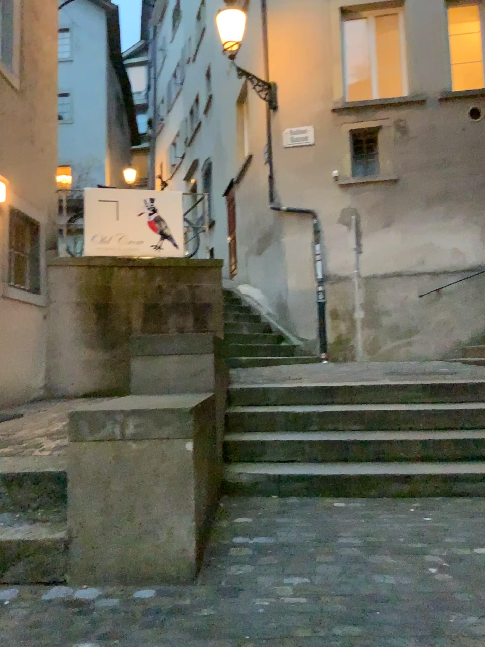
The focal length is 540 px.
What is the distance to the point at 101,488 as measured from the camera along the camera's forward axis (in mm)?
2072

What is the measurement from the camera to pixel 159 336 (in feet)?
10.5

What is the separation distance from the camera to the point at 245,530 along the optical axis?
102 inches

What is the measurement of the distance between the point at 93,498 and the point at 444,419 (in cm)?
254

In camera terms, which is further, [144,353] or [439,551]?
[144,353]

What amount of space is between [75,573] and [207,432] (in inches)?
36.0

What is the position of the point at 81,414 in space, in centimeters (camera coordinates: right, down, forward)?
(-64, 39, 215)

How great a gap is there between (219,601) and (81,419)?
0.85 m

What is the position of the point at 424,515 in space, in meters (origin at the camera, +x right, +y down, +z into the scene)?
(0.93, 1.02, 2.74)

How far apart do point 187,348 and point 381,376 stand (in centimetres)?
187

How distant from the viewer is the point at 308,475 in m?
3.30

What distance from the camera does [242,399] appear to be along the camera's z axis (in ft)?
14.0

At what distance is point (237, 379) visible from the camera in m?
4.60

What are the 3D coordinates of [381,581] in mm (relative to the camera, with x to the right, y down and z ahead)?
(516, 975, 1981)

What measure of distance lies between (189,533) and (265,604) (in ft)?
1.27

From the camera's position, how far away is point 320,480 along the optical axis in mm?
3268

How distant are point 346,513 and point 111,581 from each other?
1.32 meters

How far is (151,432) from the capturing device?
2.08 m

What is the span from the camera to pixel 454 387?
13.2ft
